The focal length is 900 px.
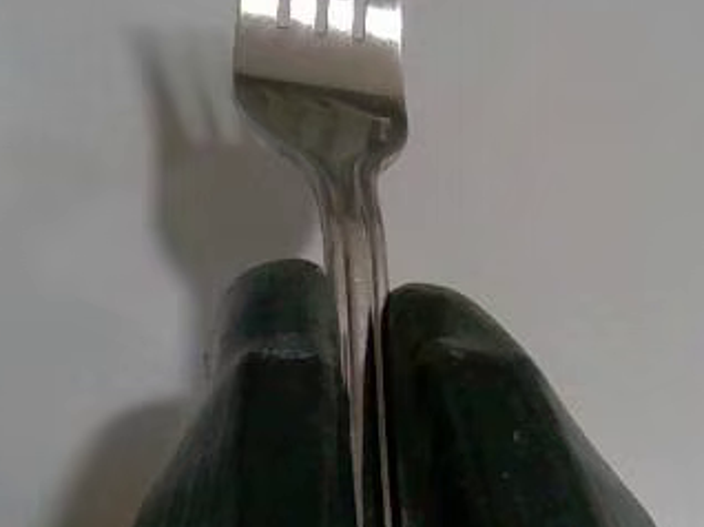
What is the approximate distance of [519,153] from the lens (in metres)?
0.147

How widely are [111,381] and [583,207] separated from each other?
0.254 ft

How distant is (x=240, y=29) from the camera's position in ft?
0.428

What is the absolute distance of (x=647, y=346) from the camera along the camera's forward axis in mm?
133

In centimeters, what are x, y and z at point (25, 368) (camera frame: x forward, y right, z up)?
(11.4, -4.2, -1.4)

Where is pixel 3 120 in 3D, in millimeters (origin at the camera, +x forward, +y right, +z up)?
(135, -54, 22)

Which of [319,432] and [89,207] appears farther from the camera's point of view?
[89,207]

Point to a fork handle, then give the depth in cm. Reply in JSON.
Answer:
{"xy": [350, 238], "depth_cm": 10.6}

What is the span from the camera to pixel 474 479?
0.066 meters

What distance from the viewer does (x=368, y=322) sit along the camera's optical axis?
0.095 meters

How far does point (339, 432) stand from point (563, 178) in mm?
89

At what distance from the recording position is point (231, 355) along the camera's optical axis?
76 millimetres

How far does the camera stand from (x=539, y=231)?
0.140 meters

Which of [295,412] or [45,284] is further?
[45,284]

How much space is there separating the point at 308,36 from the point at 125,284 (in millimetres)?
45

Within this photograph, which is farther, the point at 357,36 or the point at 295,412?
the point at 357,36

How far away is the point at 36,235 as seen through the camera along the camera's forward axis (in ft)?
0.410
